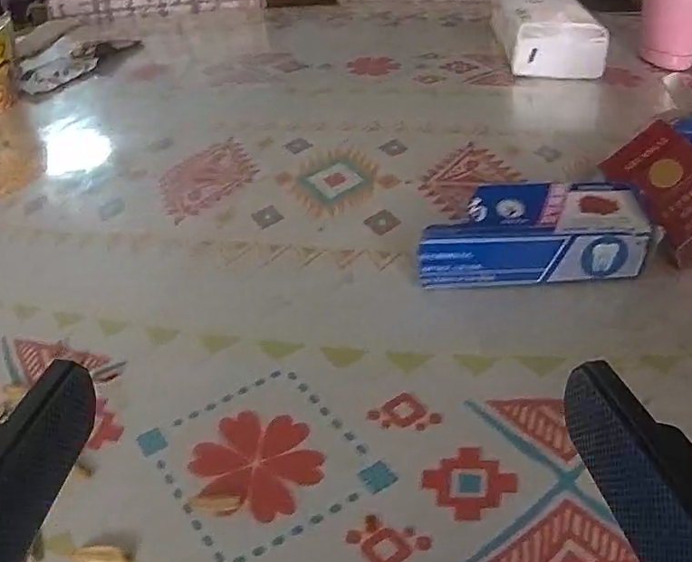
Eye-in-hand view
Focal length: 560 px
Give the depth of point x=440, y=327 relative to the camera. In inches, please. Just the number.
10.7
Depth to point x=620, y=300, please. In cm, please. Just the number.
27.1
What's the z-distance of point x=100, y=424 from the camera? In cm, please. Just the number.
23.4
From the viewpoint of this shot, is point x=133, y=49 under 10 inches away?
no
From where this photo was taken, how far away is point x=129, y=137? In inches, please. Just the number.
17.5
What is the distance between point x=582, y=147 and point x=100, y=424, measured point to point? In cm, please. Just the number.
37.0
